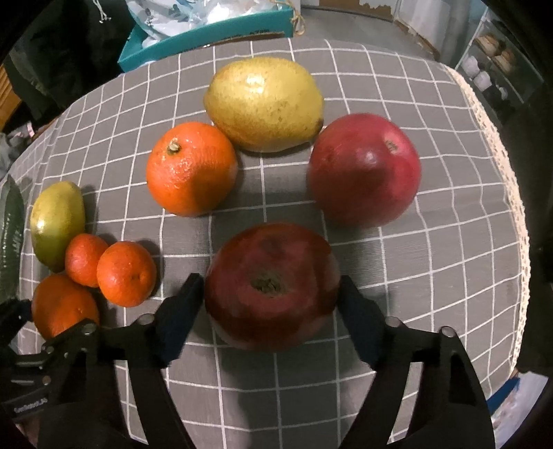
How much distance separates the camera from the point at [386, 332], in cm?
6.5 cm.
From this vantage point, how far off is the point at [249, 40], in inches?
6.5 in.
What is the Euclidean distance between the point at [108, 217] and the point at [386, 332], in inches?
8.5 in.
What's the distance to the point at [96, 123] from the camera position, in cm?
17.7 cm.
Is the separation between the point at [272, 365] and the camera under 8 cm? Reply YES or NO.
NO.
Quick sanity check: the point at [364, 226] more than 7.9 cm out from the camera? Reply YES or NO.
YES.
